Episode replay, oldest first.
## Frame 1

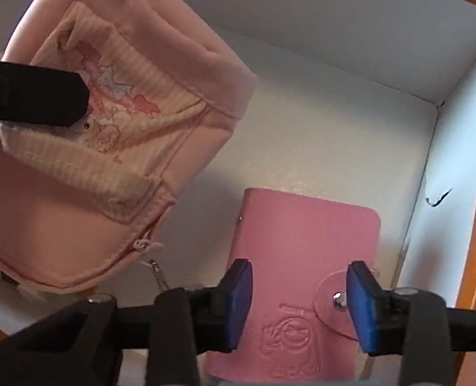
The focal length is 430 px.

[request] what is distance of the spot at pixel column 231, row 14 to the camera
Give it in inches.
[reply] ~10.2 inches
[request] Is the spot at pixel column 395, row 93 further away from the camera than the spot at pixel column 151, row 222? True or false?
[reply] True
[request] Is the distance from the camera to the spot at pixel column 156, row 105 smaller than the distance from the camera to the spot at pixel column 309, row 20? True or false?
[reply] True
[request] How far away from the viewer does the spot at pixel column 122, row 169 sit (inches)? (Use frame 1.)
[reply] ~5.7 inches
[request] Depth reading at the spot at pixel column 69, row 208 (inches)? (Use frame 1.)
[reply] ~5.9 inches
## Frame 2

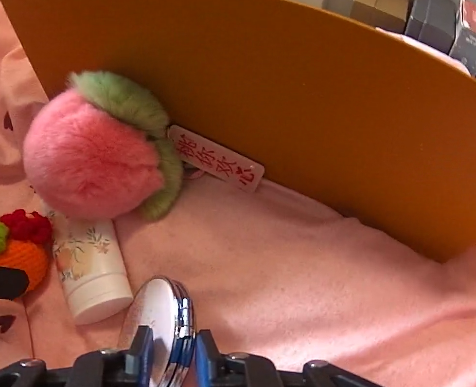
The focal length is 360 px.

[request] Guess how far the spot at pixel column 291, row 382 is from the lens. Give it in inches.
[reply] ~3.2 inches
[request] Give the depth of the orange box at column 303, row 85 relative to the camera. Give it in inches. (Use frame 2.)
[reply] ~5.8 inches
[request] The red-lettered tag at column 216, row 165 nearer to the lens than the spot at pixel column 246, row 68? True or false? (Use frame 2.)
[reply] False
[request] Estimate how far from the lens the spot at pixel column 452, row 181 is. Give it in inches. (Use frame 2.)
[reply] ~5.8 inches
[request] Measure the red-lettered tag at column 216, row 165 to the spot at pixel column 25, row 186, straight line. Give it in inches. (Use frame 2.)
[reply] ~6.0 inches
